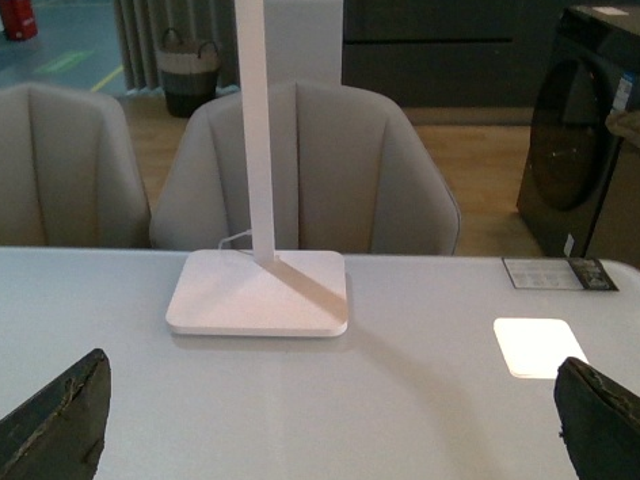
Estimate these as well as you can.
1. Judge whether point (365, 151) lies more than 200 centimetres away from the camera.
no
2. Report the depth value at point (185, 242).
~89.3 centimetres
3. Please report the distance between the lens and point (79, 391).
~8.2 centimetres
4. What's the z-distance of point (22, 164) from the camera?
~92.4 centimetres
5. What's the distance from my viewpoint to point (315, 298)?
~69.7 centimetres
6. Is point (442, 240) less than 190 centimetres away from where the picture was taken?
yes
